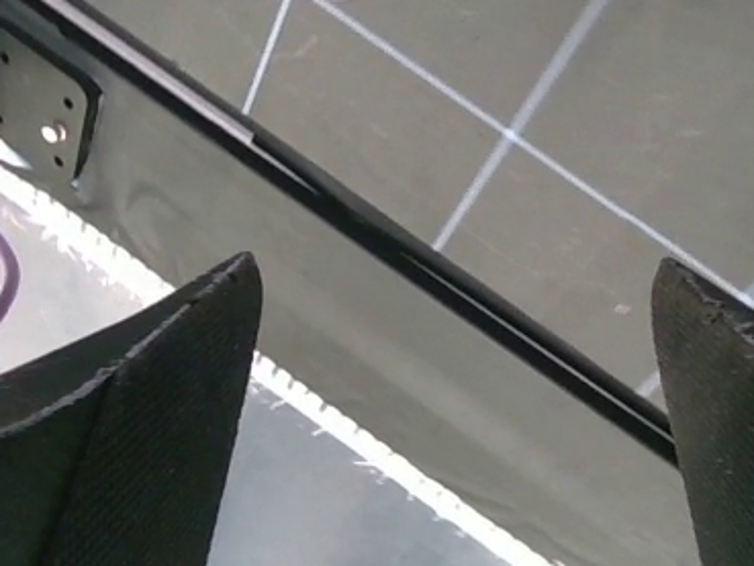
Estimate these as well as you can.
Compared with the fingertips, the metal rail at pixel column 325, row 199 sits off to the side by 63 millimeters to the left.
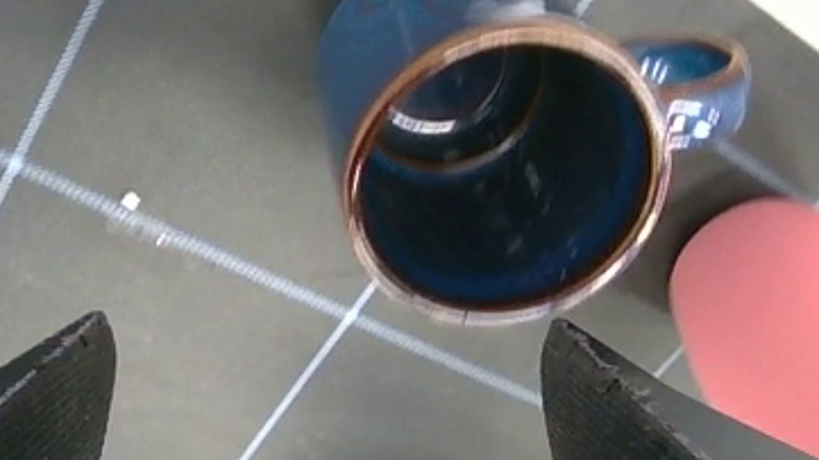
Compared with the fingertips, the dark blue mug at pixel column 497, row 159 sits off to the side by 42 millimeters to the right.
